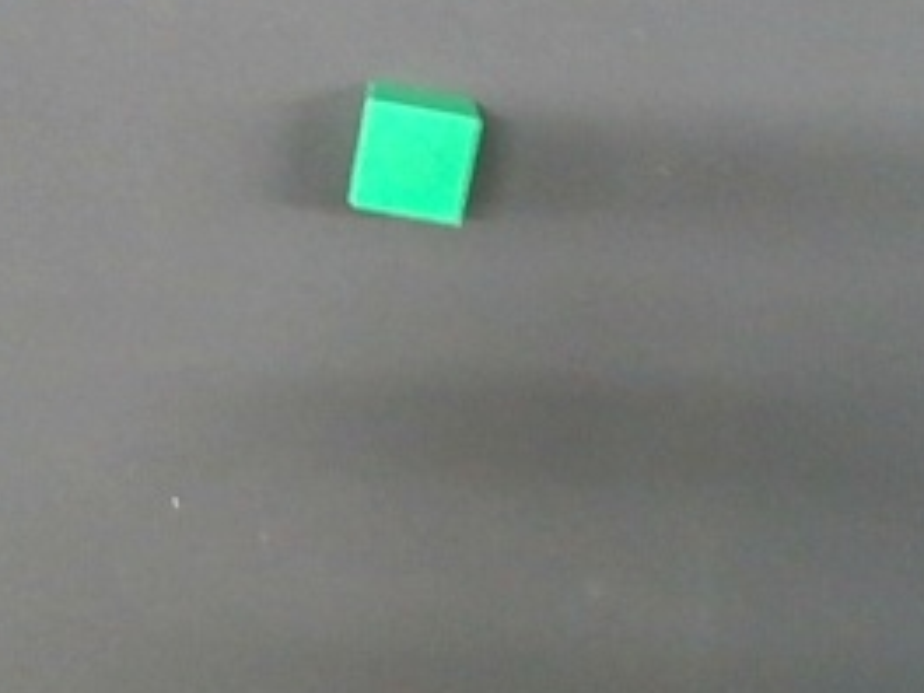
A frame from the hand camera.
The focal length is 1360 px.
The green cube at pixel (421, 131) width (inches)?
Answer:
That'd be about 1.4 in.
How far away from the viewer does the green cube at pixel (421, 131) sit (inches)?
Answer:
Roughly 16.6 in.
